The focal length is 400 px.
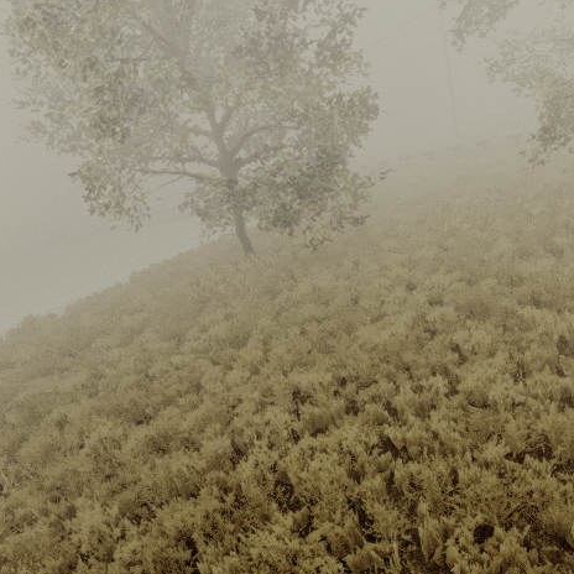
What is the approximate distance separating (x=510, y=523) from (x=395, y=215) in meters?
13.4

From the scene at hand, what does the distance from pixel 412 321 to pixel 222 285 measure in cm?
728

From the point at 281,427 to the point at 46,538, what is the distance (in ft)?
10.1

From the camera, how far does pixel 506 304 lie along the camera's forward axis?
7.01m

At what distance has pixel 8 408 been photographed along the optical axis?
33.9ft

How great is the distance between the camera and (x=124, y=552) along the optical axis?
15.4 ft

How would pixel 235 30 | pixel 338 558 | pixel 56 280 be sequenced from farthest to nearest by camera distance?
pixel 56 280 → pixel 235 30 → pixel 338 558

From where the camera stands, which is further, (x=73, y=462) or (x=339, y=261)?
(x=339, y=261)

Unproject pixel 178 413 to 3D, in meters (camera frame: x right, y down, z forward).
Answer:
(-1.89, 2.26, 7.17)

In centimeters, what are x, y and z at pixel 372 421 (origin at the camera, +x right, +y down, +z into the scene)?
(127, 197, 566)

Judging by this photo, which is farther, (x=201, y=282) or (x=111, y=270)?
(x=111, y=270)

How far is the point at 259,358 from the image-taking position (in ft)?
27.2

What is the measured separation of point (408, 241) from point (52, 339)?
39.5 feet

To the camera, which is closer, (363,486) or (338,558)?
(338,558)

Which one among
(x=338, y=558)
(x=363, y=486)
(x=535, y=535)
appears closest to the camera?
(x=535, y=535)

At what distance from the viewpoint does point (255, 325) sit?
9731mm

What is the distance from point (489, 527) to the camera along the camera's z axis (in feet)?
12.6

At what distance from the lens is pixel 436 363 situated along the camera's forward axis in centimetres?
630

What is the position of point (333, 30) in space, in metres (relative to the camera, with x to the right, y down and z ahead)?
(1.39, -7.43, 11.56)

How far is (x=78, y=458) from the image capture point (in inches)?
250

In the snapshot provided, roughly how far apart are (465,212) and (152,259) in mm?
21458

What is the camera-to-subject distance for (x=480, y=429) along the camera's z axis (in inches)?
182
